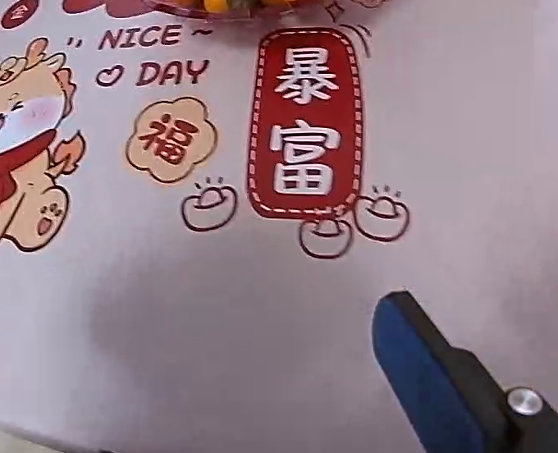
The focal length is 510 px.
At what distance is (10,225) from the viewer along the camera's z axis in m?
0.39

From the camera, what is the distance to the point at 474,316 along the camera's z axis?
1.076 ft

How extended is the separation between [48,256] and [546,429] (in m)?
0.38

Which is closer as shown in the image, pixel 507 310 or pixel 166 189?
pixel 507 310

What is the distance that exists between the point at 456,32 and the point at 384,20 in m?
0.07

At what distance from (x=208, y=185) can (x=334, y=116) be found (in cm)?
12.1

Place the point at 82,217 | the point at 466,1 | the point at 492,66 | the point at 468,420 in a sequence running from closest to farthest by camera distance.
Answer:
the point at 468,420, the point at 82,217, the point at 492,66, the point at 466,1

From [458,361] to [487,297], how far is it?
0.26 m

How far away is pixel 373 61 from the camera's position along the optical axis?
44.0 cm

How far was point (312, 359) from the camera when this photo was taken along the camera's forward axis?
32.6 centimetres

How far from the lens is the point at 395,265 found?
351 millimetres

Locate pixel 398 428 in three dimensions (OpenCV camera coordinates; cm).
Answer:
(8.0, 13.0, 29.9)

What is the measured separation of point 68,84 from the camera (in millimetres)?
465

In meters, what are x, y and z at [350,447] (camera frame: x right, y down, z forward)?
(0.050, 0.141, 0.297)

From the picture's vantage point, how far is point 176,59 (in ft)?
1.53

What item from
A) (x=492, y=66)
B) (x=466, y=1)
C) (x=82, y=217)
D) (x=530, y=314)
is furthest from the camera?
(x=466, y=1)

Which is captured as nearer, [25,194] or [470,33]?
[25,194]

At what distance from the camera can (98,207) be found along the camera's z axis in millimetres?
394

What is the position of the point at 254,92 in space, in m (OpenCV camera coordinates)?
(-0.020, -0.119, 0.435)

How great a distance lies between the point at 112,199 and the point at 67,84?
16.2 centimetres

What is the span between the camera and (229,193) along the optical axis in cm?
39.0

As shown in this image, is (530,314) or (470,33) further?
(470,33)

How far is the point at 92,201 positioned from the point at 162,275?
9.6 centimetres
